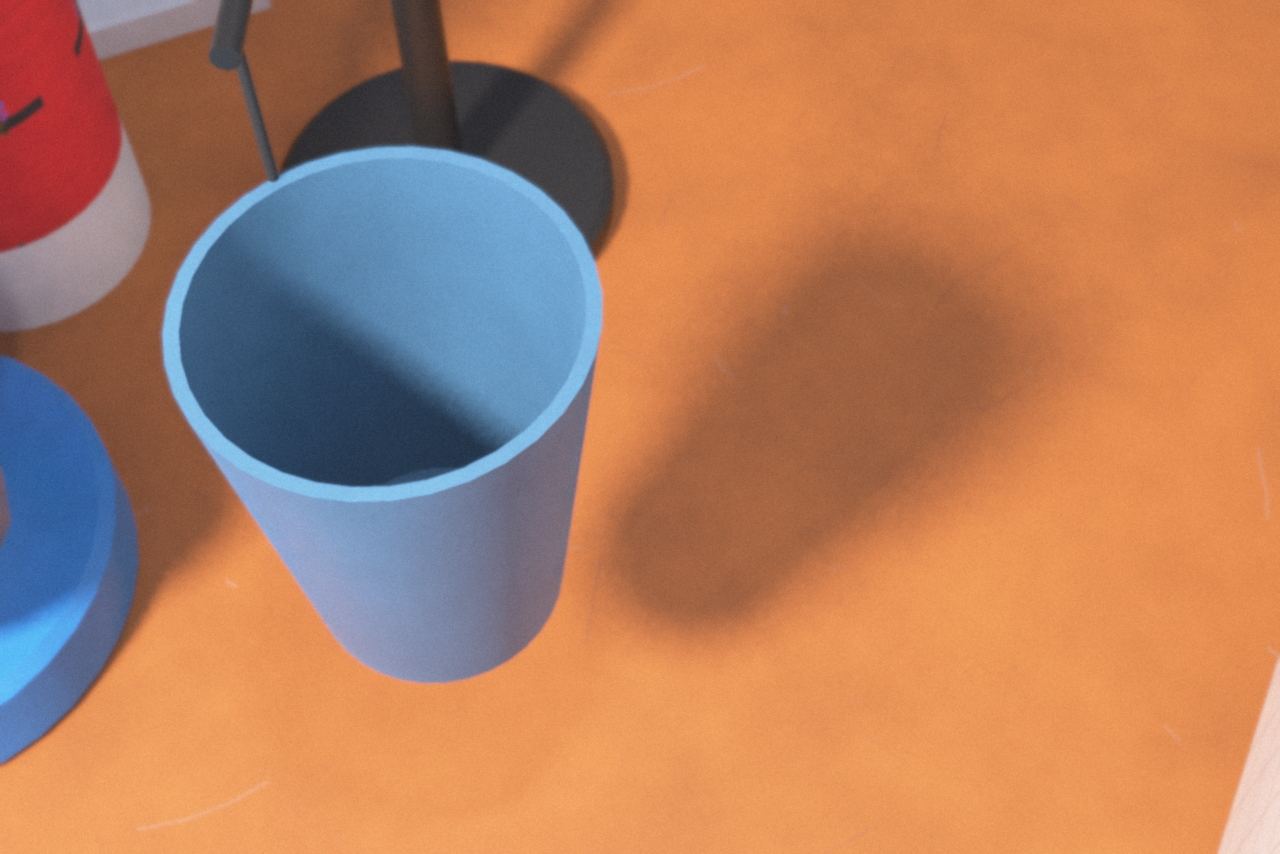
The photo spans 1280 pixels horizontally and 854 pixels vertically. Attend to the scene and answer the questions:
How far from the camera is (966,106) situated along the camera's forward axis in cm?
66.8

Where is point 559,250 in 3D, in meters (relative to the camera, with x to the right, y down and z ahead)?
(-0.016, -0.034, 0.357)

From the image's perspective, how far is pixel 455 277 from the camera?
1.272 feet

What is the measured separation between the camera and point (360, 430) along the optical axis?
41.9cm

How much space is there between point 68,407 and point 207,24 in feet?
0.650

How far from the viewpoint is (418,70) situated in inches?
22.87

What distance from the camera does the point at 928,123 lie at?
2.177ft

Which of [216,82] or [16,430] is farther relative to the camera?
[216,82]

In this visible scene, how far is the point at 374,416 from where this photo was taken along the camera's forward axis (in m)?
0.419

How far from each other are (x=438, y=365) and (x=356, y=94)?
0.274 metres

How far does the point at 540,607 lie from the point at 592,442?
0.624 feet

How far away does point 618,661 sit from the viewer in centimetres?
55.0

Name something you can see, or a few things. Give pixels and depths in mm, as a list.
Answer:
- cup (398, 382): 414 mm

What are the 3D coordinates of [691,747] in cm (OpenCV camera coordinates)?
(1.5, 9.3, 53.4)

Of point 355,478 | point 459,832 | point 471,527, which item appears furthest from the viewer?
point 459,832

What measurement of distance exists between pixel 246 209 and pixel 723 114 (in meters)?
0.336

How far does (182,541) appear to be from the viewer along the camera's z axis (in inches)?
22.62
